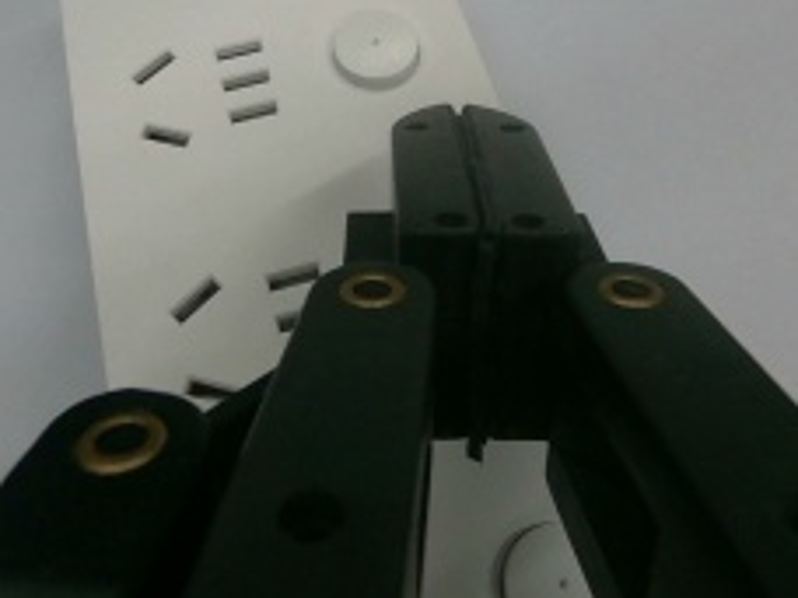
**Question:** Which way should a virtual pan shift the view, right or left, so that the power strip drifts toward the centre?
A: left B: right
**Answer:** A

**Question:** Would turning the camera right swing it toward or away from the power strip?
A: toward B: away from
**Answer:** B

